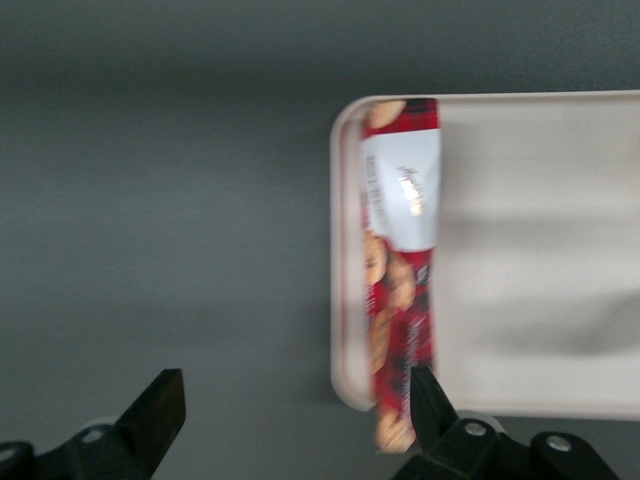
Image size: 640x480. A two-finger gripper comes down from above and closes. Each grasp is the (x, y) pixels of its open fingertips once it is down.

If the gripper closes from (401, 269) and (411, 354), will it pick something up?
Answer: No

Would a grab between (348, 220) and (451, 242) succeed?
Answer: Yes

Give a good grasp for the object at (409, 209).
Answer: [[354, 300], [461, 244]]

